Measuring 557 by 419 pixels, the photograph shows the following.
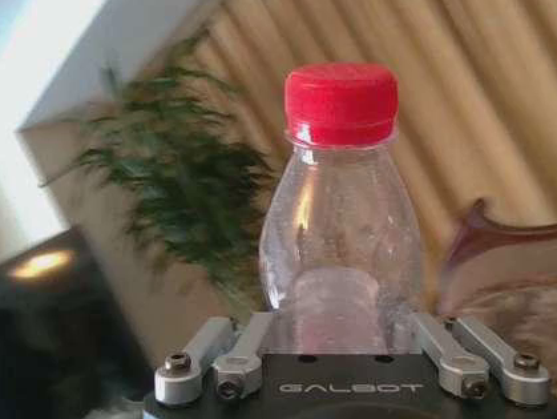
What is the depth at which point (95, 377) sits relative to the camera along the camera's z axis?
7.679 ft

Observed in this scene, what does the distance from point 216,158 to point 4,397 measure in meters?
1.308

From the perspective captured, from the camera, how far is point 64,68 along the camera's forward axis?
2.407m

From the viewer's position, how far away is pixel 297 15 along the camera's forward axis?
2.446 m

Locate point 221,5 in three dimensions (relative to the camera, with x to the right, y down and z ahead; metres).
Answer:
(-0.296, -1.066, 2.699)

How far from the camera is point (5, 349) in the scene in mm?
2249

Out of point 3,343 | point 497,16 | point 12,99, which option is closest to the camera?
point 497,16

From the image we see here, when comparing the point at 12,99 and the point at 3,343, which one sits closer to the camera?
the point at 3,343

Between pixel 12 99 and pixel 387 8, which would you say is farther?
pixel 12 99

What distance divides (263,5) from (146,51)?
0.662 meters

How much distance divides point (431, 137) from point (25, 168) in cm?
203.3

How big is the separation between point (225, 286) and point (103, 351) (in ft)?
2.216

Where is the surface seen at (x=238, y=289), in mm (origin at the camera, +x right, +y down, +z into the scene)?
(-159, 324, 2150)

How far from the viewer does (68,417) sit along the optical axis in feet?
7.480

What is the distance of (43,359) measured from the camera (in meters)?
2.289

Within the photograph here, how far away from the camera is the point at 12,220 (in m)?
2.965

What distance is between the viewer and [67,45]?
2274mm

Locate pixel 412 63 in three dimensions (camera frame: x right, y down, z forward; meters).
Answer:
(0.578, -0.630, 2.185)

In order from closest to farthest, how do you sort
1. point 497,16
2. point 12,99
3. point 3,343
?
point 497,16 → point 3,343 → point 12,99

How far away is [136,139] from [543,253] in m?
1.612

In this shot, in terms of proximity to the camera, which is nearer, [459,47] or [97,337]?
[459,47]

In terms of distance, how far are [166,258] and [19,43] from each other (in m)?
1.238

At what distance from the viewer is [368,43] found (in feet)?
7.478
